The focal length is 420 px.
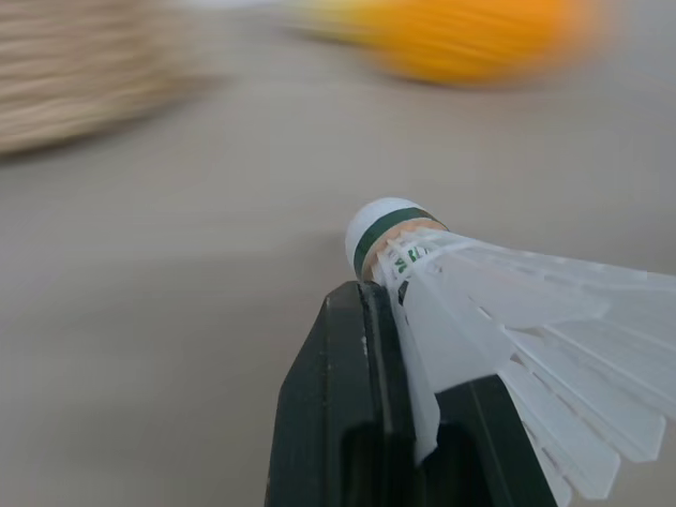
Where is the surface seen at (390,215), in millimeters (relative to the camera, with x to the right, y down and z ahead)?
(14, -10, 110)

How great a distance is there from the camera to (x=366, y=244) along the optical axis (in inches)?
4.25

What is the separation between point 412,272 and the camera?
0.290ft

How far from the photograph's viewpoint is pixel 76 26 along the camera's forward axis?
0.23 meters

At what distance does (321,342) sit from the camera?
69mm

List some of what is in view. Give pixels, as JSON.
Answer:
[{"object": "shuttlecock", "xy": [479, 286]}]

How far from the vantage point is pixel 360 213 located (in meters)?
0.12

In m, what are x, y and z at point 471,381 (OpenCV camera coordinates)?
(0.020, 0.019, 0.062)

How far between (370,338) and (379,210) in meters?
0.05

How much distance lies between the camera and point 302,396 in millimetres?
62

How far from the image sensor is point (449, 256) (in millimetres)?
96

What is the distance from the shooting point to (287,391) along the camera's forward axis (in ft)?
0.21

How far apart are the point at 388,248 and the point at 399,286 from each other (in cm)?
1.7
